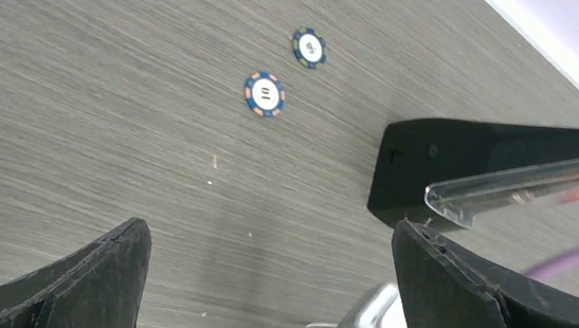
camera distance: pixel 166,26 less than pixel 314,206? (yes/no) Yes
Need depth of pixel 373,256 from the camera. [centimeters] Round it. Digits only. 46
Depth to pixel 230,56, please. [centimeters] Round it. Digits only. 39
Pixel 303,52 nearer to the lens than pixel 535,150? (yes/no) No
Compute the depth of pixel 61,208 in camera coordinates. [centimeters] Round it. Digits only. 30
